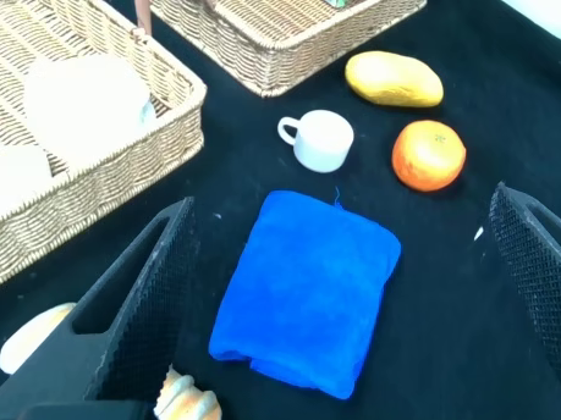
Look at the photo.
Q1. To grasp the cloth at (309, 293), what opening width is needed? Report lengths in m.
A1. Somewhere near 0.117 metres.

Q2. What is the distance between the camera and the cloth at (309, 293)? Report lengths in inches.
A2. Roughly 11.7 inches from the viewpoint.

